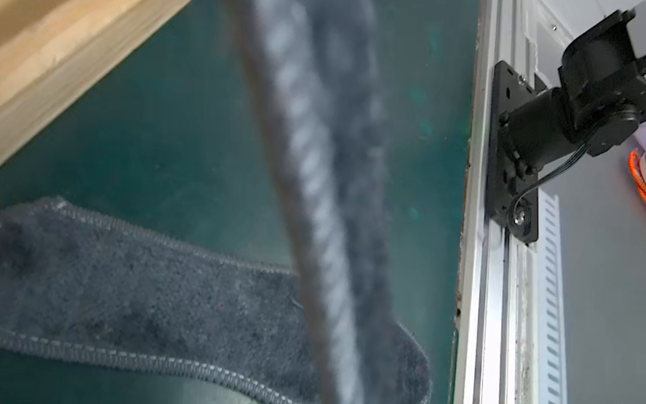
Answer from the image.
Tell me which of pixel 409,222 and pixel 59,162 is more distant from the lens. Pixel 409,222
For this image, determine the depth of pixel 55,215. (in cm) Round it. About 21 cm
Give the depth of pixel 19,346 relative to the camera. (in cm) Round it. About 19 cm
